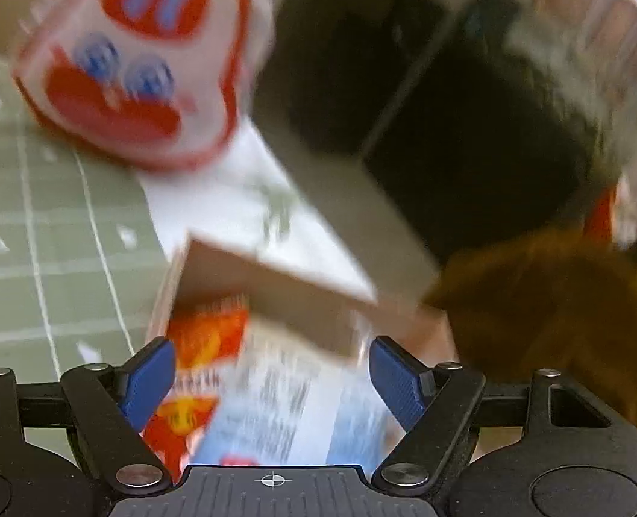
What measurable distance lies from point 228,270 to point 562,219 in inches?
71.20

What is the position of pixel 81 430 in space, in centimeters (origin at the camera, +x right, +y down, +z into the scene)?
(-4.1, 3.1, 6.8)

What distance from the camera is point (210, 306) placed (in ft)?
0.89

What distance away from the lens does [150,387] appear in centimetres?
11.5

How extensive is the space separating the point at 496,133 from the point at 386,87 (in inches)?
25.43

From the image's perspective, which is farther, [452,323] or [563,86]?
[563,86]

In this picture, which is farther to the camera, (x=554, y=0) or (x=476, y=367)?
(x=554, y=0)

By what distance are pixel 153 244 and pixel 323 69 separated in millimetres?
2126

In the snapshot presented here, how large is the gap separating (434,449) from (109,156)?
36.9 centimetres

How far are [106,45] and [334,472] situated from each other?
342mm

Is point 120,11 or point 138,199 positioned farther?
point 138,199

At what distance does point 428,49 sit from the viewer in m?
2.04

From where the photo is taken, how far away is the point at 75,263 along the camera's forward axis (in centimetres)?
27.4

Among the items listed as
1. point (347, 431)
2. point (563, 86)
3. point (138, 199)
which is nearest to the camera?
point (347, 431)

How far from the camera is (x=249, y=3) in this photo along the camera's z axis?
0.31 meters

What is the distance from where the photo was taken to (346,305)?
29.2 cm

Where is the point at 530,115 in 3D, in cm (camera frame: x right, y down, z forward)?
(91.5, -59.0, 170.6)

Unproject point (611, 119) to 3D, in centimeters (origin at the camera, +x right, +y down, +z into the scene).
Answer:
(127.4, -56.7, 156.7)

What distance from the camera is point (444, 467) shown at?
6.6 centimetres

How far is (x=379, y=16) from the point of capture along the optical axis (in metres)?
2.19

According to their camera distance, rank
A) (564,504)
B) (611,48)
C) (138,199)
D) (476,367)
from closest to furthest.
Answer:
(564,504) → (138,199) → (476,367) → (611,48)

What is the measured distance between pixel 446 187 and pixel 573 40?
1.00 m

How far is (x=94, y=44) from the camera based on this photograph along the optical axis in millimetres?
288
